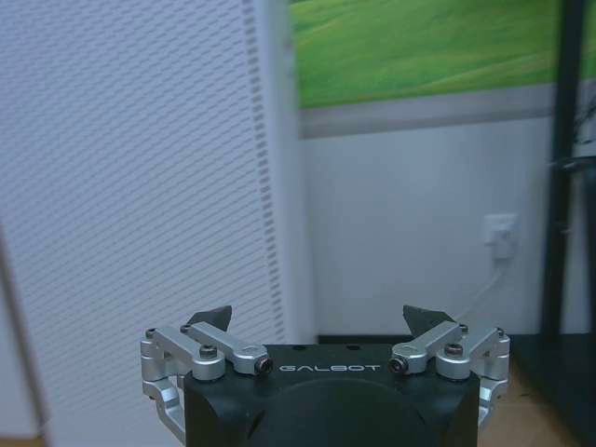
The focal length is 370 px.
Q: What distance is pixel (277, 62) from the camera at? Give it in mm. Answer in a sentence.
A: The range from the camera to pixel (277, 62) is 603 mm.
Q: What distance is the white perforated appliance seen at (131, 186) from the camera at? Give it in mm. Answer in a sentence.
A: The range from the camera to the white perforated appliance seen at (131, 186) is 623 mm.
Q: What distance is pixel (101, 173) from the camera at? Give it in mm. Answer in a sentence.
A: The range from the camera to pixel (101, 173) is 625 mm.
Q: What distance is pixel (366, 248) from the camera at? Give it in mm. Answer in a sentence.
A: The range from the camera to pixel (366, 248) is 1126 mm.
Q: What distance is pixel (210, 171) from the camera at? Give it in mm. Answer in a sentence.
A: The range from the camera to pixel (210, 171) is 596 mm.
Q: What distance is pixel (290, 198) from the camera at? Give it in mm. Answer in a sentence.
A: The range from the camera to pixel (290, 198) is 652 mm.
